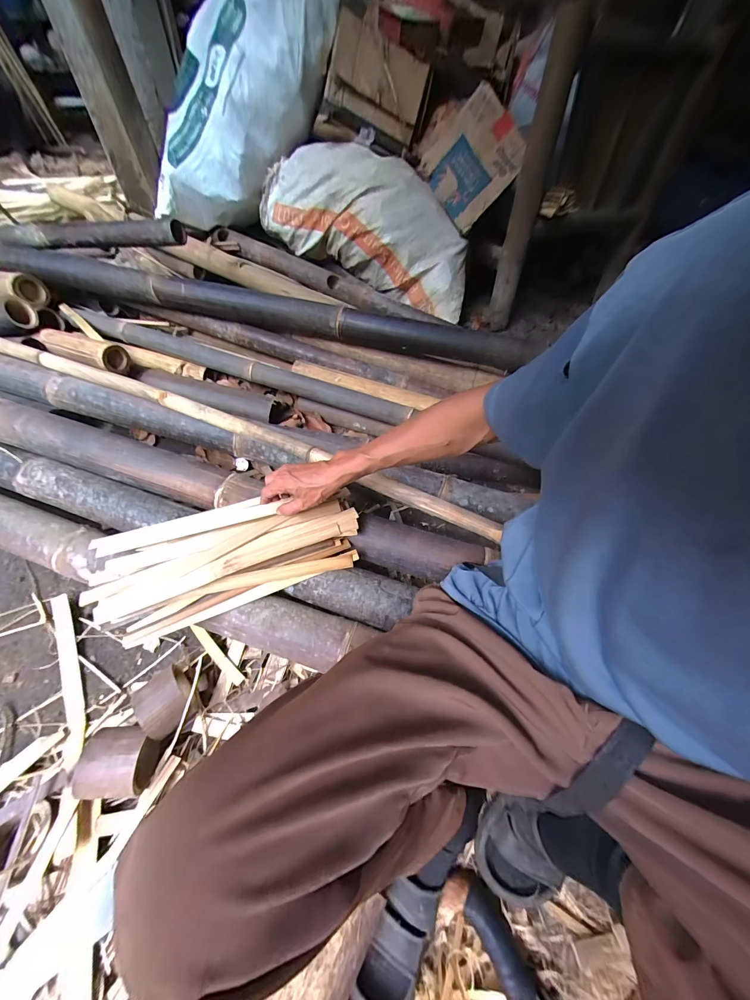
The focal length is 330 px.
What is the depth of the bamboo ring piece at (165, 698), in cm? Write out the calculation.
Opposite edges: (138, 725), (190, 680)
Physical span ≈ 10.6 cm
Apparent span = sqrt((190 - 138)^2 + (725 - 680)^2) = 69 px
Depth = focal length * physical span / apparent span = 330 * 10.6 / 69 = 50.7 cm
